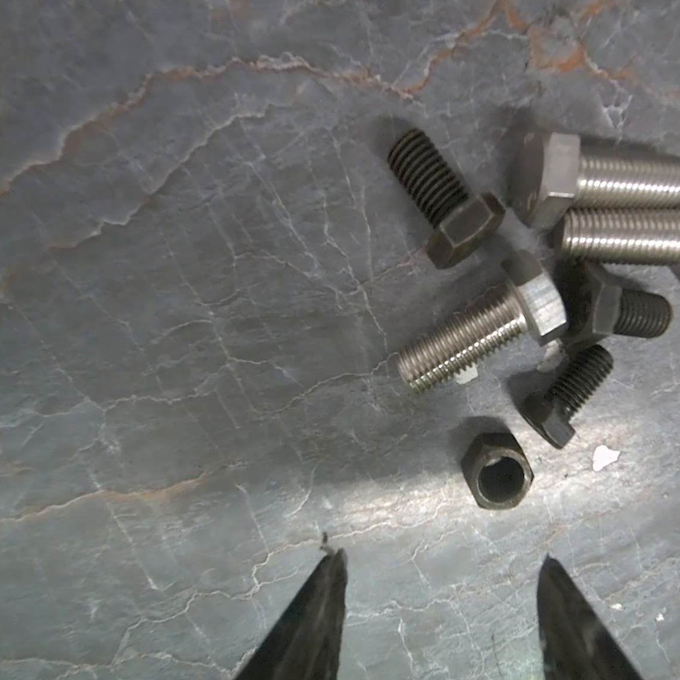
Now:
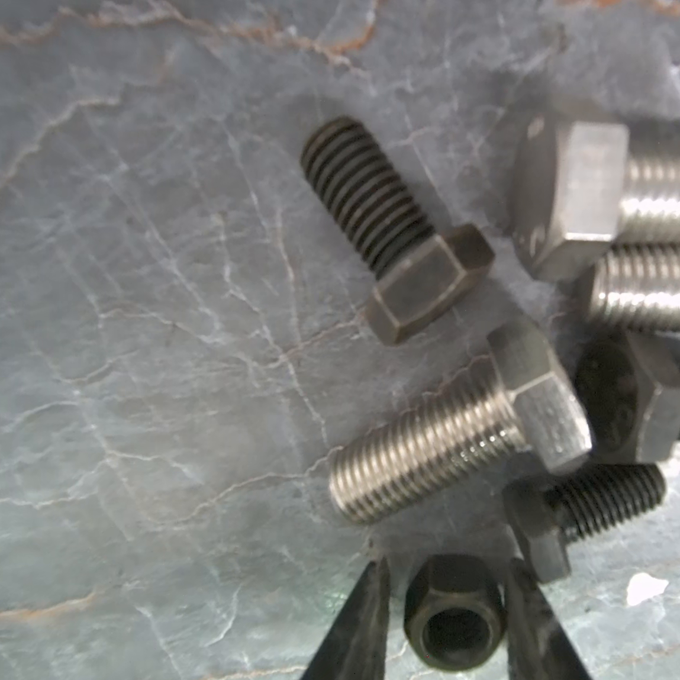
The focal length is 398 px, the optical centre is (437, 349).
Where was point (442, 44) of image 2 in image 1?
[469, 89]
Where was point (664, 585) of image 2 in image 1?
[617, 454]
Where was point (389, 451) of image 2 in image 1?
[441, 341]
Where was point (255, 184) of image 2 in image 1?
[348, 170]
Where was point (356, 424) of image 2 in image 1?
[408, 335]
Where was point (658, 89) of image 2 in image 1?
[597, 120]
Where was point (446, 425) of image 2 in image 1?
[478, 320]
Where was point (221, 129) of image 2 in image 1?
[329, 135]
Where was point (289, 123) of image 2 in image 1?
[373, 132]
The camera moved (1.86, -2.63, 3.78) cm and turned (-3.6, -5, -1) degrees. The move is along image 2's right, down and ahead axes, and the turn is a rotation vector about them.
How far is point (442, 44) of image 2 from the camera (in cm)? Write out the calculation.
Match in image 1: (469, 89)
Lens distortion: small, but non-square pixels can throw off triangulation
Estimated depth ~ 6.7 cm
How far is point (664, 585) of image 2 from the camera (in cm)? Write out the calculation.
Match in image 1: (617, 454)
Lens distortion: small, but non-square pixels can throw off triangulation
Estimated depth ~ 9.4 cm
